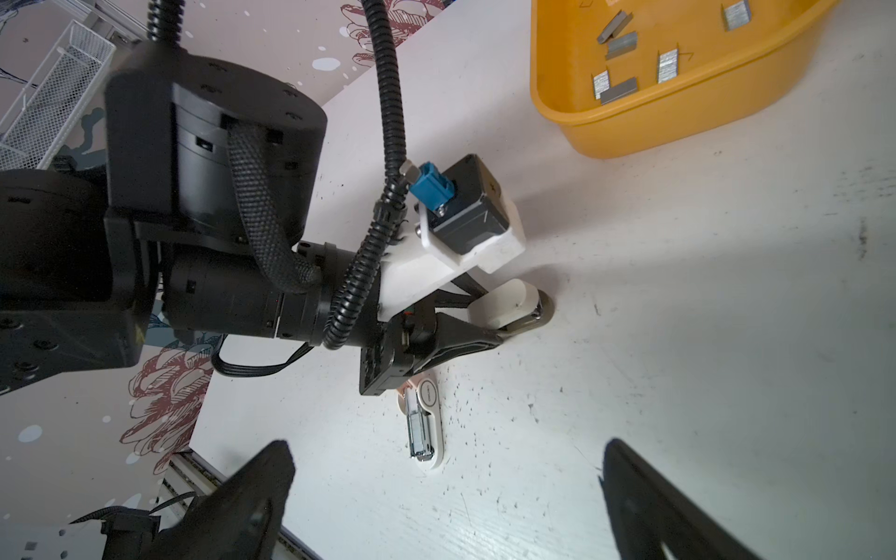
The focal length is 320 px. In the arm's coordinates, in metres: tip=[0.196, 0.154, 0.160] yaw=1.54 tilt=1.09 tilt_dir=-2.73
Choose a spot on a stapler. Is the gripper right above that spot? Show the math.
Stapler: pixel (426, 432)
Where the gripper would land: (593, 447)
Gap right in the picture ≈ -0.126 m
Gap up in the picture ≈ 0.011 m
Picture right, in the arm's axes = (cos(yaw), sin(yaw)) = (cos(1.54), sin(1.54)) = (0.031, 1.000)
Picture up, in the arm's axes = (-sin(yaw), cos(yaw)) = (-1.000, 0.031)
Move = gap right × picture right + gap up × picture up = -0.126 × (0.031, 1.000) + 0.011 × (-1.000, 0.031) = (-0.015, -0.126) m
Goal = tip + move = (0.196, 0.154) + (-0.015, -0.126) = (0.181, 0.028) m
Length of the move = √((-0.015)² + (-0.126)²) = 0.127 m
Lined up (within 0.02 m)? 0.127 ≥ 0.02, so no
